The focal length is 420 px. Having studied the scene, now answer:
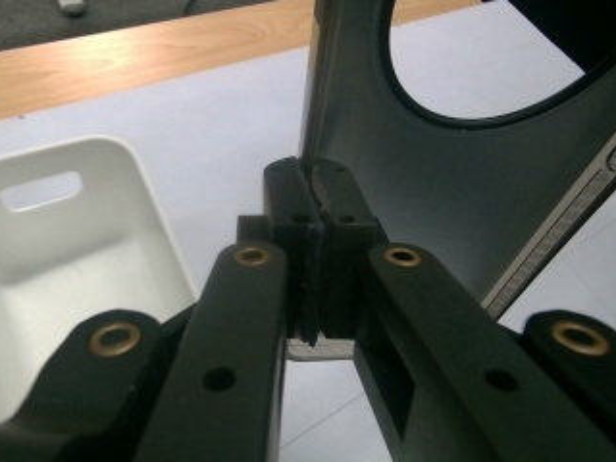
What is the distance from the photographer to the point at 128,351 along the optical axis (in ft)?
0.189

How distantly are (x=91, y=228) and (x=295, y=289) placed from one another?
212mm

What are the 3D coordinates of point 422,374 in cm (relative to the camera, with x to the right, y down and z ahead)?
(1.6, 2.0, 5.9)

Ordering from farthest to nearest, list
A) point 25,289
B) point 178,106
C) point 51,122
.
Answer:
point 178,106 → point 51,122 → point 25,289

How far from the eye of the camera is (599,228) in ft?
1.344

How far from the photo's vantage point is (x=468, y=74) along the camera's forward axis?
1.557 feet

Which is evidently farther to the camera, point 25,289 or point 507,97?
point 507,97

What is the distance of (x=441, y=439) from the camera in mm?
55

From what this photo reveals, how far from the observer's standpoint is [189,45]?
41.5cm

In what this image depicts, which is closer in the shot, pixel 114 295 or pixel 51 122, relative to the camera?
pixel 114 295

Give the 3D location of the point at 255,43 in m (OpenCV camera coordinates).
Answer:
(-0.058, -0.201, 0.442)

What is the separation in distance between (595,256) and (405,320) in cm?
40.5

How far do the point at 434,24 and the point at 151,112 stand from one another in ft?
1.182

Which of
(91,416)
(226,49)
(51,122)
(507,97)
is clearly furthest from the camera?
(507,97)

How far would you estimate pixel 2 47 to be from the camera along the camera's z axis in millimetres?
1084

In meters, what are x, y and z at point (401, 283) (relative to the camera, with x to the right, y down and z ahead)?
(0.015, 0.009, 0.071)

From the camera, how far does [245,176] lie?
13.03 inches

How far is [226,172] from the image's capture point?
1.075 feet

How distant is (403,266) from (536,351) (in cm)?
2.3

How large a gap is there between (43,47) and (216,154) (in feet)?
0.672

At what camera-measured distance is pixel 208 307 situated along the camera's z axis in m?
0.064

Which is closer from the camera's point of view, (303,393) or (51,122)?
(303,393)

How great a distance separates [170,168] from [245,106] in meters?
0.095
